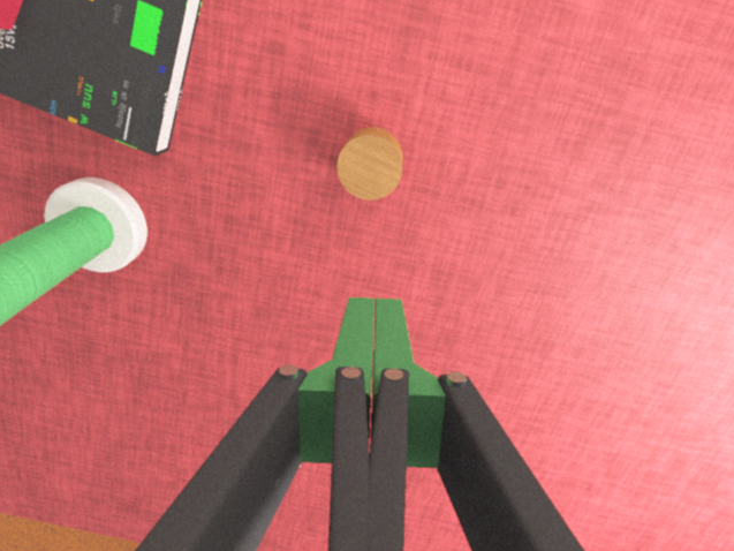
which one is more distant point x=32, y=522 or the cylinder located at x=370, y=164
Point x=32, y=522
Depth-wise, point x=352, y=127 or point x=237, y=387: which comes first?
Point x=352, y=127
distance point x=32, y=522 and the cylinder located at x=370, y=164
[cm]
Approx. 249.3 cm
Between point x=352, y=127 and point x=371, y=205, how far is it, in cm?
Approx. 7.2 cm
